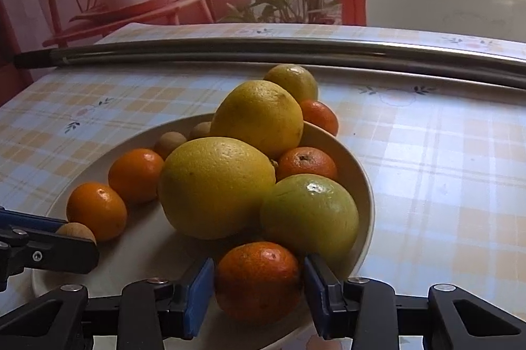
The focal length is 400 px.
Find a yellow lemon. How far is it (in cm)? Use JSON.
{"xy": [213, 188], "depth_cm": 19.0}
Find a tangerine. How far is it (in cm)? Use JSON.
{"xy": [93, 205], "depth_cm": 21.7}
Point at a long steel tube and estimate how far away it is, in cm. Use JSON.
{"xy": [445, 62], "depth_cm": 32.1}
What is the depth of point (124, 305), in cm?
8.4
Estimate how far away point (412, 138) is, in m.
0.275
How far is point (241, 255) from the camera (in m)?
0.144
